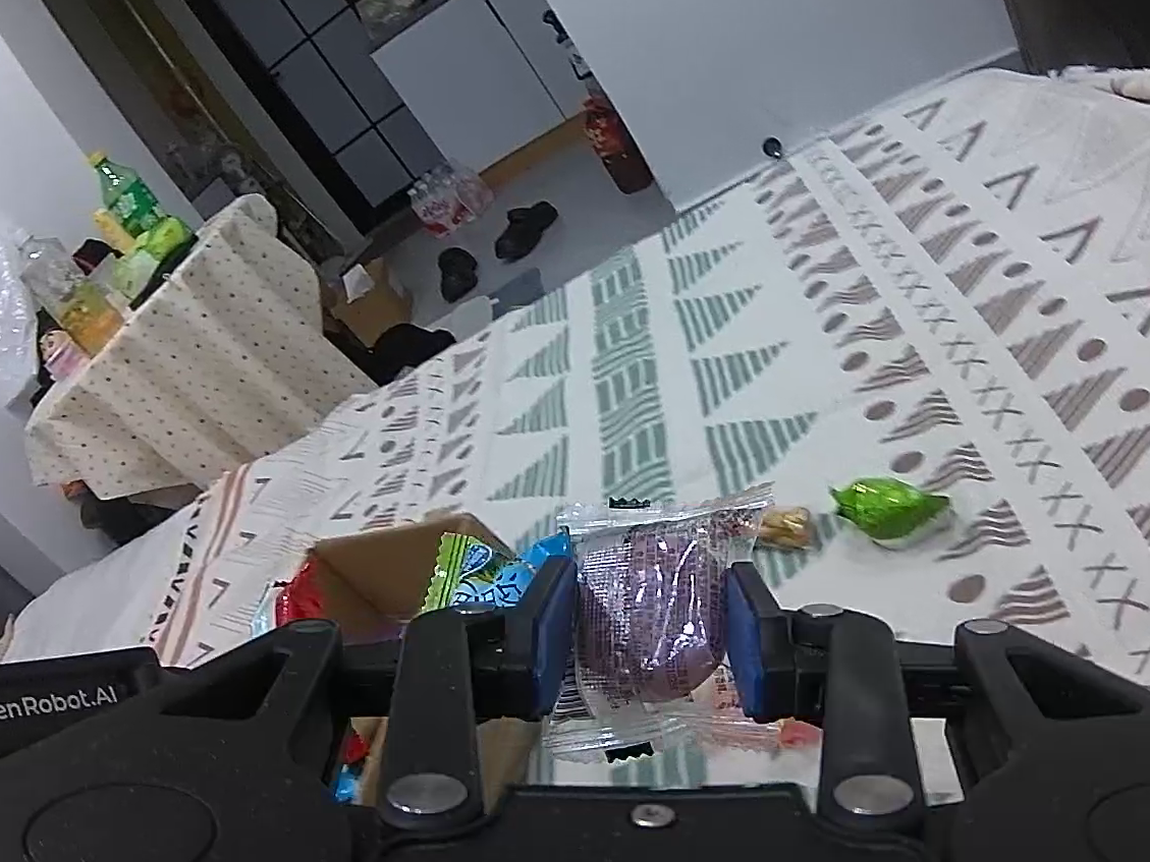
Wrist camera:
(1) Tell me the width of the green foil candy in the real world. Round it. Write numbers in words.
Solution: three centimetres
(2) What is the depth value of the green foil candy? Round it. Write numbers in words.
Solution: thirty-four centimetres
